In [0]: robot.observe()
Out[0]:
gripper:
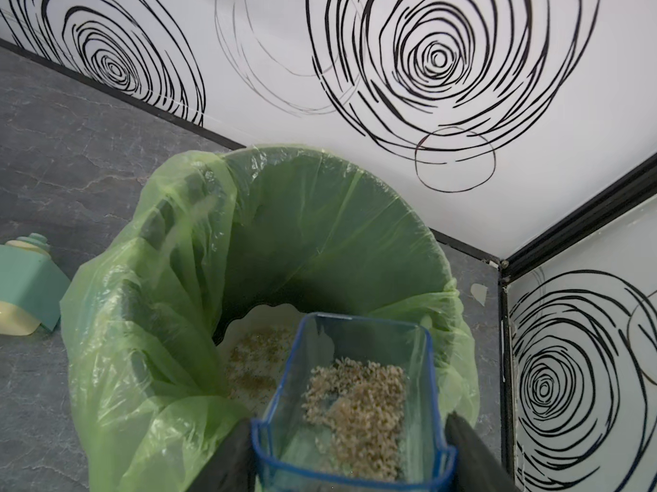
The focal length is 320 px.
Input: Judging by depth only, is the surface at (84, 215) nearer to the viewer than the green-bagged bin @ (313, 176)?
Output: Nope.
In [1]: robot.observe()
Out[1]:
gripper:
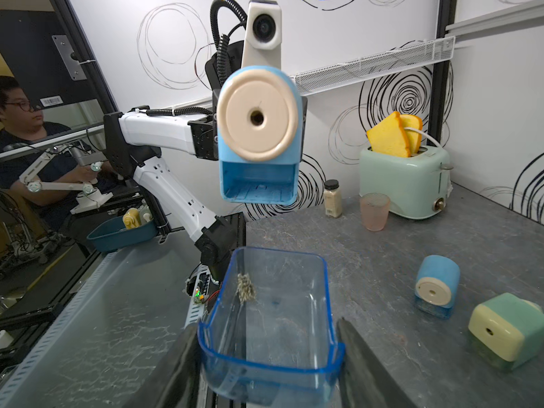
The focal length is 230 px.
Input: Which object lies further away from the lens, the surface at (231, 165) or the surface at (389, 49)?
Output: The surface at (389, 49).
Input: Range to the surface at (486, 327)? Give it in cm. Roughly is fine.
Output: Approximately 32 centimeters.
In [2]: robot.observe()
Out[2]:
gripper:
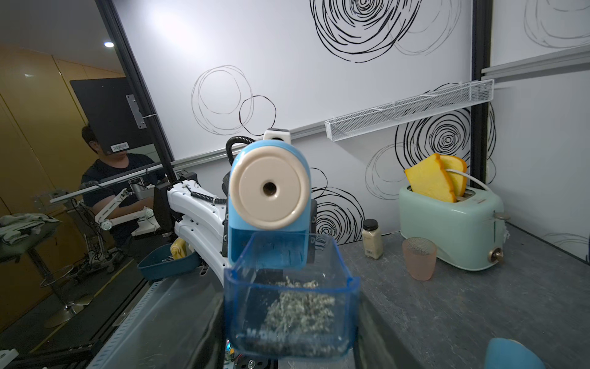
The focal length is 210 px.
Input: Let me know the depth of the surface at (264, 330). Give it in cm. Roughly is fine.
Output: Approximately 7 centimeters.
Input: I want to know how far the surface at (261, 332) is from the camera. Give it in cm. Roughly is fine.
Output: Approximately 7 centimeters.
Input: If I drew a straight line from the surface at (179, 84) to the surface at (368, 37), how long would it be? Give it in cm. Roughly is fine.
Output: Approximately 59 centimeters.
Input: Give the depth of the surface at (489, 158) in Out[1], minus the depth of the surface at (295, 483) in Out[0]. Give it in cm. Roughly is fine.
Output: 58 centimeters.
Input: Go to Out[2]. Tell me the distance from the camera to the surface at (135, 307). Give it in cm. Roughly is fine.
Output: Approximately 68 centimeters.
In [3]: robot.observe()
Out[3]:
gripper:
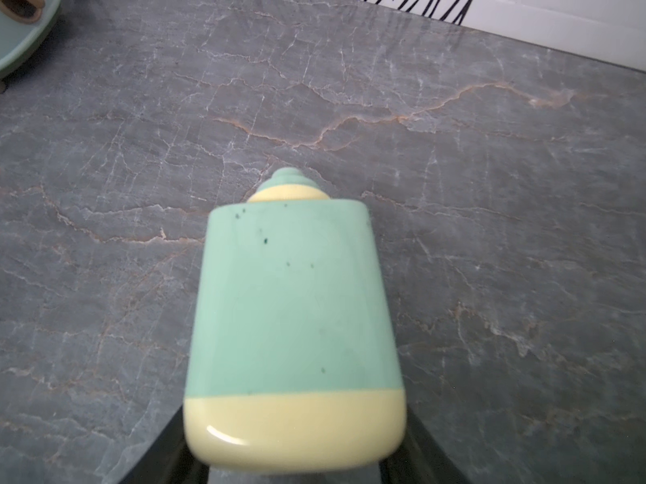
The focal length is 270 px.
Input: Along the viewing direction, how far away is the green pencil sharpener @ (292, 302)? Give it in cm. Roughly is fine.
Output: Approximately 7 centimeters.
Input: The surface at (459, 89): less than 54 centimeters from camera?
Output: Yep.
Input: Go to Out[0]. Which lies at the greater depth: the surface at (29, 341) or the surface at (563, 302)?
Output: The surface at (563, 302).
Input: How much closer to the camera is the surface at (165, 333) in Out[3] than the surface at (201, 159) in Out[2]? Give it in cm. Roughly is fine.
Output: 56 centimeters.
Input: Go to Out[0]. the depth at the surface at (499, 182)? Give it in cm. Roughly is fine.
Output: Approximately 48 centimeters.
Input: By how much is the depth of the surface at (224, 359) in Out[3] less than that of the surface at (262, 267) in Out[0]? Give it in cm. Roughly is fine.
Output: 27 centimeters.
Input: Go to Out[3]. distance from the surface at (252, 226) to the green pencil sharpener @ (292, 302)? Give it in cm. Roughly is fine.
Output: Approximately 2 centimeters.
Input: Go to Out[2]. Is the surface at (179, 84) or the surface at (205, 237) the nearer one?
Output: The surface at (205, 237).
